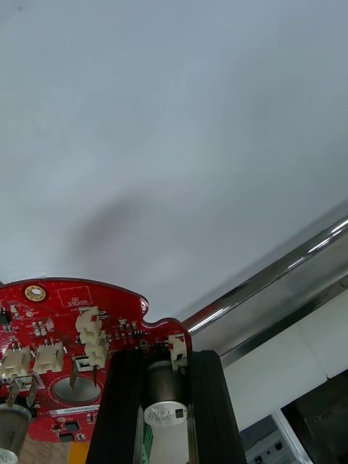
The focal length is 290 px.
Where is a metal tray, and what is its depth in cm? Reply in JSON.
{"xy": [275, 275], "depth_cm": 18.6}
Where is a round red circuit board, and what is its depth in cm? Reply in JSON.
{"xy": [64, 320], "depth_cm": 9.4}
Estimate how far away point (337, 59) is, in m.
0.147
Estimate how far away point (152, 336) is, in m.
0.100
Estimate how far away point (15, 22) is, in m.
0.119
